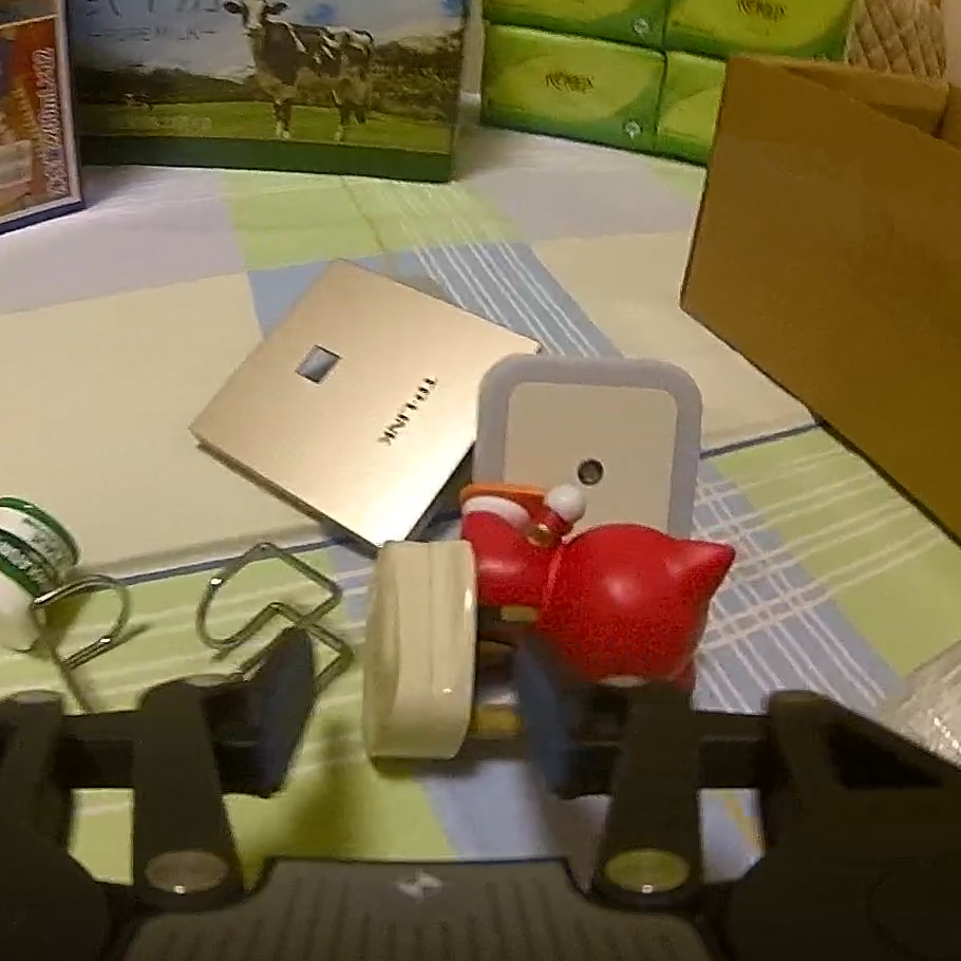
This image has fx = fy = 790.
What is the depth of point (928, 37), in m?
0.664
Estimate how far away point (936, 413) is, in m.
0.243
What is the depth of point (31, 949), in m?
0.046
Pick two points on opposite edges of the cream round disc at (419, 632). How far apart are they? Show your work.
Real span ≈ 5.0 cm
Edge pixels: (419, 542), (419, 761)
Span in the image = 761 - 542 = 219 px
